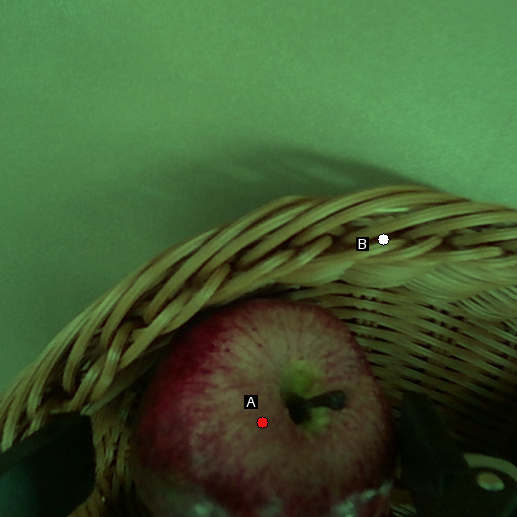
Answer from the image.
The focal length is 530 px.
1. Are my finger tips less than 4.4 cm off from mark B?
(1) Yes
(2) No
2
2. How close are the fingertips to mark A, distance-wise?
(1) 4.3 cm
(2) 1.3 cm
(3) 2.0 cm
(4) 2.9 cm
1
